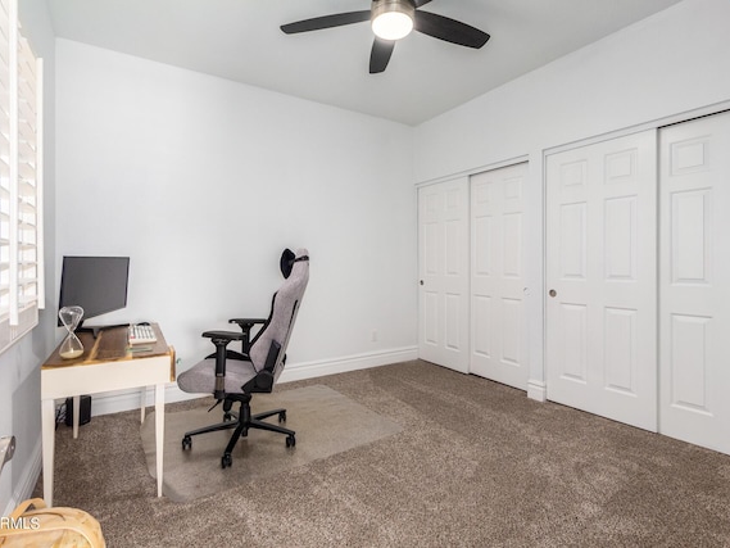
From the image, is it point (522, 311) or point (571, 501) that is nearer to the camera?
point (571, 501)

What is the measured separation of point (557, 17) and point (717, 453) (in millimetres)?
2884

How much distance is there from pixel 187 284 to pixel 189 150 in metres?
1.12

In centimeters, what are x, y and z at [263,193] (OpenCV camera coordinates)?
(-95, -75, 365)

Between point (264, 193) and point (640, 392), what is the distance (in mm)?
3367

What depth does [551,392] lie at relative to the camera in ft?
10.6

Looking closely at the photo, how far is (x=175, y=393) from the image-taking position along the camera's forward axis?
3.22m

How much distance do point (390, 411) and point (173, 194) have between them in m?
2.48

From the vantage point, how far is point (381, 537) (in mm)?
1628

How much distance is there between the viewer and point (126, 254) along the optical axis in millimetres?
3040

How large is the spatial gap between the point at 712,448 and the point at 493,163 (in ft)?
8.58

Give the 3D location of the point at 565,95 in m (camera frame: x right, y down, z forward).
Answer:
(1.57, -1.40, 3.10)

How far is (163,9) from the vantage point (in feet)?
8.25

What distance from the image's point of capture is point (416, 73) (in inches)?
132

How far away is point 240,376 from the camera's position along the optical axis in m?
2.29

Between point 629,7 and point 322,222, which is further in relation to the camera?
point 322,222

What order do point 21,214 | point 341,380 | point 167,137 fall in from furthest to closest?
1. point 341,380
2. point 167,137
3. point 21,214

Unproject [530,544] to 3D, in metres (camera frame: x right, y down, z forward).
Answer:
(0.67, 1.10, 1.59)

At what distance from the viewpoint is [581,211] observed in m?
3.05

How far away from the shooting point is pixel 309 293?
394cm

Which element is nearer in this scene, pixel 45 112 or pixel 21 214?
pixel 21 214

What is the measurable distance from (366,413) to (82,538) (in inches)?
88.8

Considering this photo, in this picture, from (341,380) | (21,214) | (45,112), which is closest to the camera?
(21,214)
